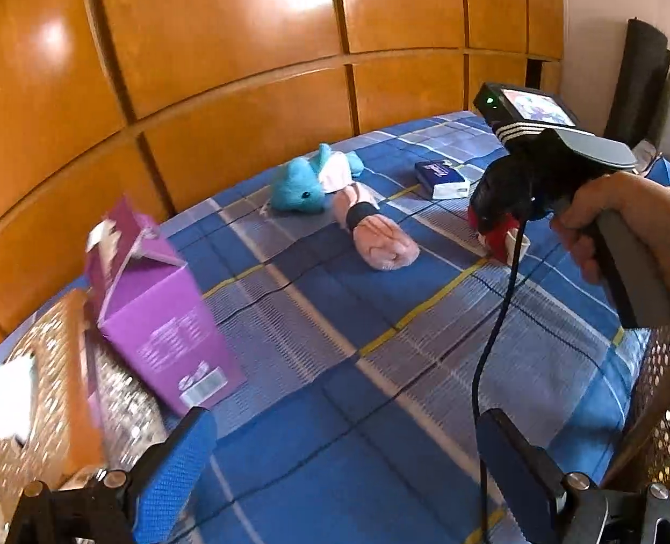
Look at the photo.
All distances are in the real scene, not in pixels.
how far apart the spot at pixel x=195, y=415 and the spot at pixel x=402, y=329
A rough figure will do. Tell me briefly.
They're about 19cm apart.
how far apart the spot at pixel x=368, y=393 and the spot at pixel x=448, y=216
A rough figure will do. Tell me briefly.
They're about 25cm apart.
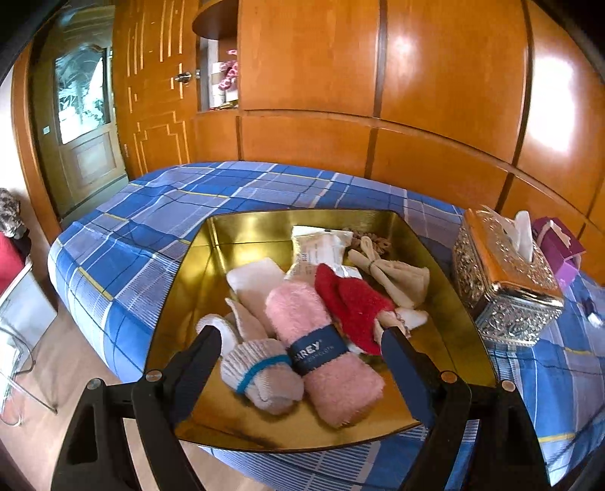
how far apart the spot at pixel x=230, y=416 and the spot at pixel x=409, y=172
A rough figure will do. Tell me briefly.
They're about 60cm apart.
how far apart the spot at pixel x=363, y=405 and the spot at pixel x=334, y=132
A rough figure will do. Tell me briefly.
They're about 57cm apart.
